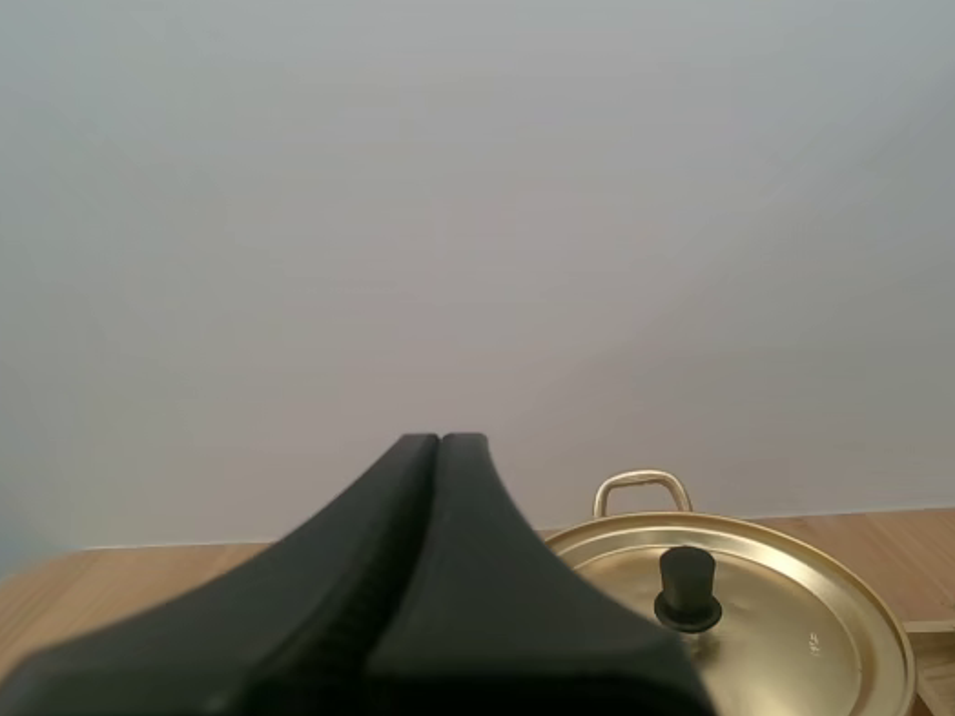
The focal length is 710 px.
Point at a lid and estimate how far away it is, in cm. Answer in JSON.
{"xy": [800, 656], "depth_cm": 27.4}
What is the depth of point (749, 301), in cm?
47.3
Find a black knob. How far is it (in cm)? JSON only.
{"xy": [688, 607], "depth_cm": 28.9}
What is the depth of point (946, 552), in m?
0.459
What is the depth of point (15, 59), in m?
0.428
